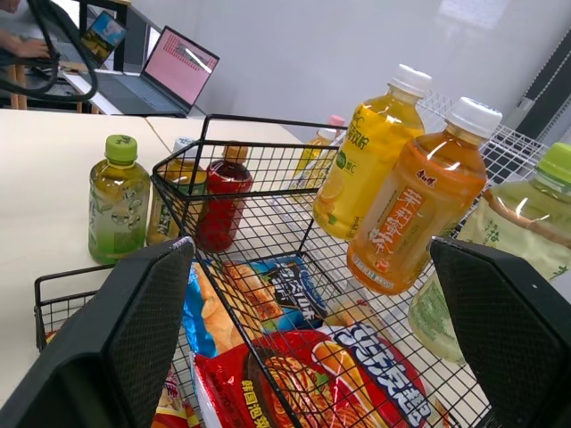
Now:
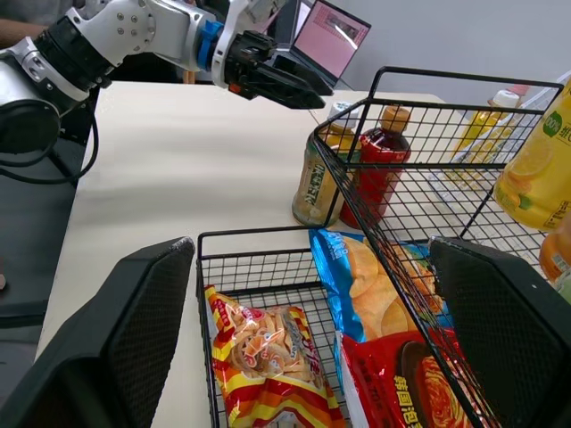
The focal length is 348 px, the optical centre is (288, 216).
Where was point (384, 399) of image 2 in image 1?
[233, 403]
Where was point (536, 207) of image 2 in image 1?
[340, 222]
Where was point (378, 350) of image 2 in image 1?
[227, 361]
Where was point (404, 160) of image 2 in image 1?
[247, 190]
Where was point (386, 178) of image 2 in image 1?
[233, 206]
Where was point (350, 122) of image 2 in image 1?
[193, 156]
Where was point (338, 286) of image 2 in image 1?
[191, 310]
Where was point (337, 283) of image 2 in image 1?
[190, 307]
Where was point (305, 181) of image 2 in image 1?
[156, 212]
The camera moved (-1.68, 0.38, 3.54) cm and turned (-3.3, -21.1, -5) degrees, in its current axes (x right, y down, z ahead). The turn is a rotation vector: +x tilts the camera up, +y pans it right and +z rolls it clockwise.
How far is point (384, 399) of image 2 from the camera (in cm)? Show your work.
Same point in image 1: (233, 403)
Lens distortion: small
With the camera's turn undone = (233, 403) rotated by (3.3, 21.1, 5) degrees = (347, 378)
Disparity in x = 347 − 384 = -37 px
Pixels from centre = 347 − 288 = 59 px
Depth = (focal length × move right − pixels from centre × move ahead) / disparity = (348 × (-1.68) − 59 × 3.54) / (-37) = (-584.64 − 208.86) / (-37) = -793.5 / (-37) = 21.4 cm
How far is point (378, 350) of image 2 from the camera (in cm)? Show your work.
Same point in image 1: (227, 361)
Lens distortion: small
With the camera's turn undone = (227, 361) rotated by (3.3, 21.1, 5) degrees = (345, 337)
Disparity in x = 345 − 378 = -33 px
Pixels from centre = 345 − 288 = 57 px
Depth = (focal length × move right − pixels from centre × move ahead) / disparity = (348 × (-1.68) − 57 × 3.54) / (-33) = (-584.64 − 201.78) / (-33) = -786.42 / (-33) = 23.8 cm
